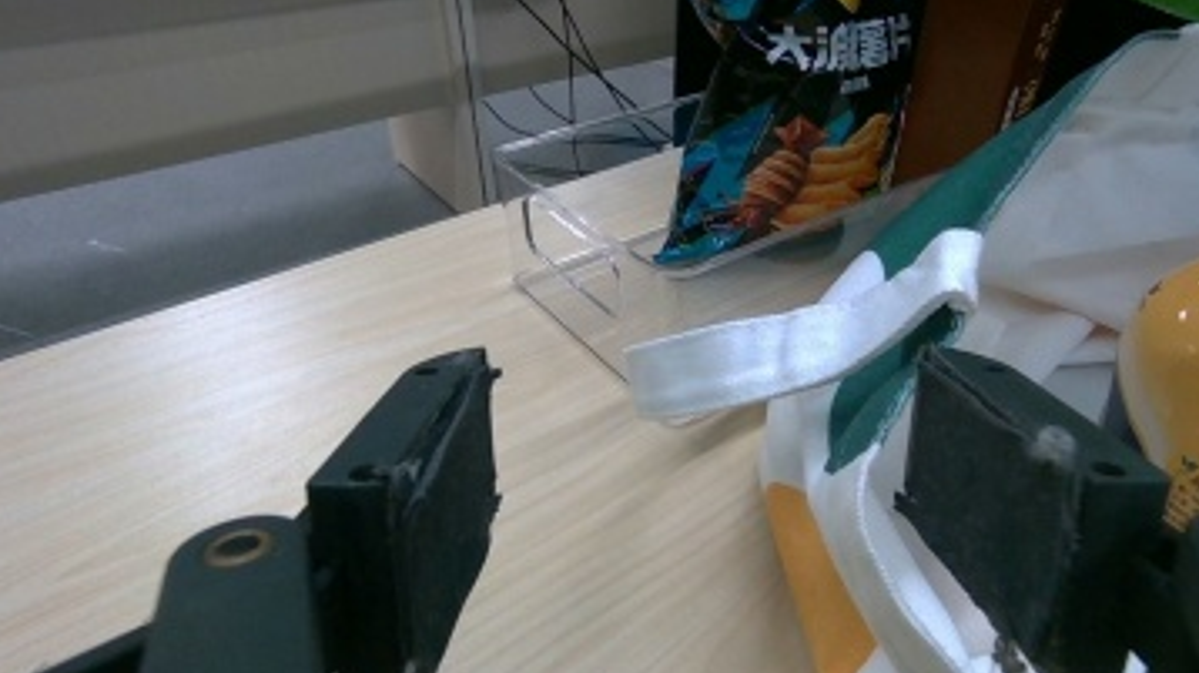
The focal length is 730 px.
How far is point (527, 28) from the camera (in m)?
1.605
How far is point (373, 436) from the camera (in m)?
0.076
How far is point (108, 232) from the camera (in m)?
1.791
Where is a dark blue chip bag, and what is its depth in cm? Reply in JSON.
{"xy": [798, 95], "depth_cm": 35.5}
